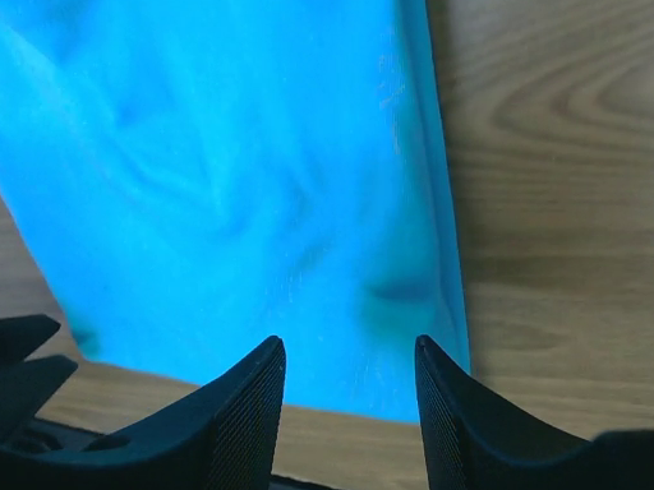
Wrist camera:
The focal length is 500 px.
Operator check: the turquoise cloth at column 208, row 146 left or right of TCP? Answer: Left.
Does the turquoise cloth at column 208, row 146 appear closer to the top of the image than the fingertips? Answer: Yes.
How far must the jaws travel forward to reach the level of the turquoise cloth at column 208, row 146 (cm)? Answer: ~6.3 cm.
